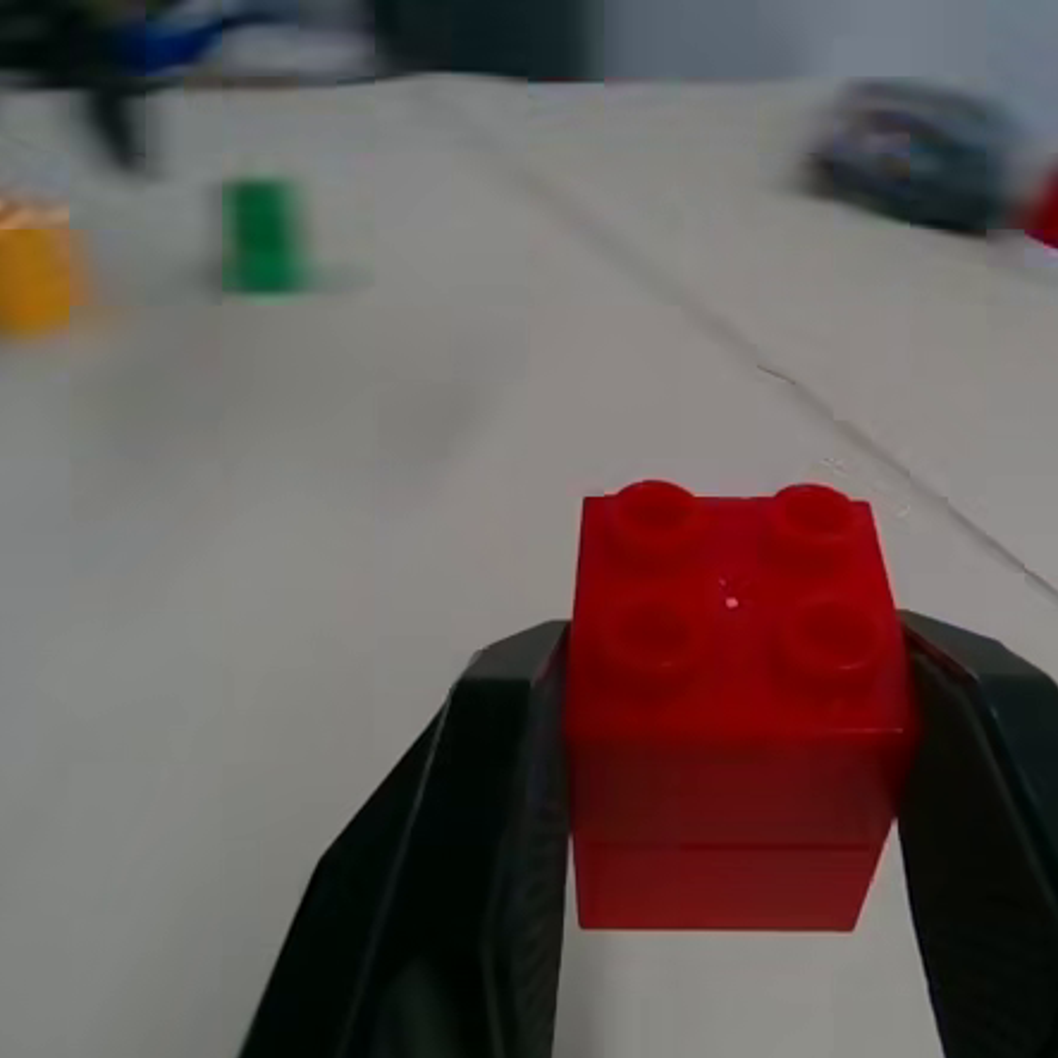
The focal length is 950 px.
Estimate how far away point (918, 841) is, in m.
0.081
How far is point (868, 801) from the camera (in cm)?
8.6
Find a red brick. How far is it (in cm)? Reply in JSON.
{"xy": [736, 698], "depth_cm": 8.1}
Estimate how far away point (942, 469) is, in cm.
35.2
